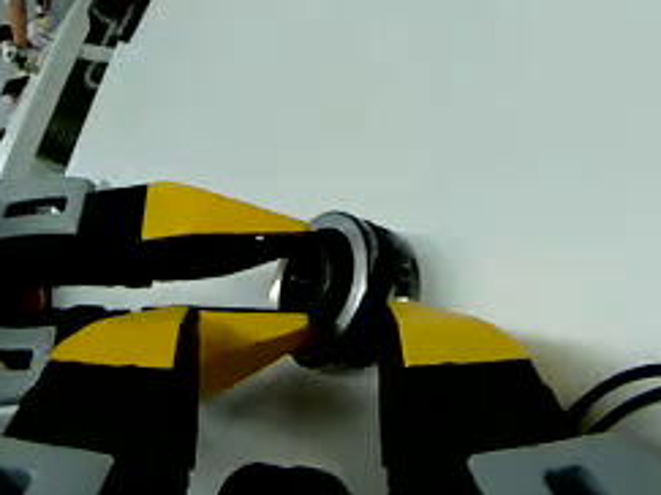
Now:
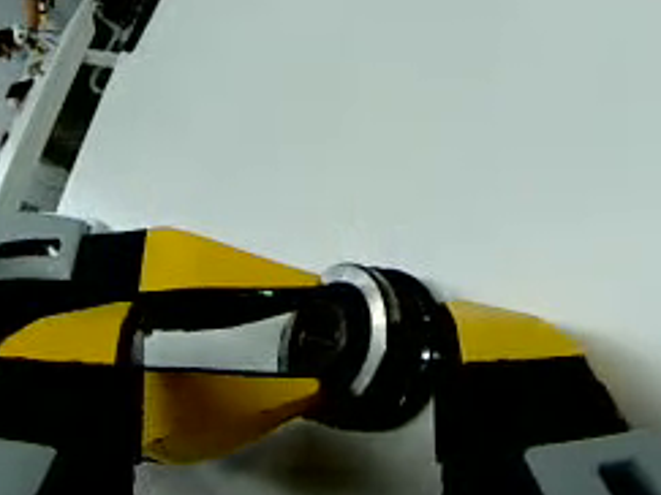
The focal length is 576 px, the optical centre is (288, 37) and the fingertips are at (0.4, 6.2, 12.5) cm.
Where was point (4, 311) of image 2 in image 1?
[17, 264]
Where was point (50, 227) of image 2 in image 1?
[57, 186]
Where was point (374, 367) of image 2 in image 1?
[356, 305]
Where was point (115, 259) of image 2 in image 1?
[118, 213]
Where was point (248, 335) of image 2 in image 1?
[241, 282]
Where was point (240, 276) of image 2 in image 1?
[234, 222]
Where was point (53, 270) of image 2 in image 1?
[60, 226]
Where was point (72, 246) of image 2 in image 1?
[77, 202]
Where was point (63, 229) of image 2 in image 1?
[70, 188]
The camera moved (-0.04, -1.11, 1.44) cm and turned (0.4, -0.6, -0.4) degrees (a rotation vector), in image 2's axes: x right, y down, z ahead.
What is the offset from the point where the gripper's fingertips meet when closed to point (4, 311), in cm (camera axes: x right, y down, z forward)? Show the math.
In image 1: (17, 264)
Lens distortion: too large to triangulate
Depth by eye ≈ 14.8 cm
Right of the camera ≈ -8.8 cm
Down from the camera ≈ 8.5 cm
From the fingertips = (right, down, depth) - fingertips = (-8.8, 8.5, 14.8) - (0.4, 6.2, 12.5) = (-9.2, 2.3, 2.3) cm
Would closing now pinch that exact spot? no
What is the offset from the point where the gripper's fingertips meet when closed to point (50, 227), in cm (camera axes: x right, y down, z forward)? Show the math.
In image 1: (57, 186)
Lens distortion: too large to triangulate
Depth by eye ≈ 15.5 cm
Right of the camera ≈ -7.1 cm
Down from the camera ≈ 5.7 cm
From the fingertips = (right, down, depth) - fingertips = (-7.1, 5.7, 15.5) - (0.4, 6.2, 12.5) = (-7.5, -0.5, 3.0) cm
Would closing now pinch that exact spot? no
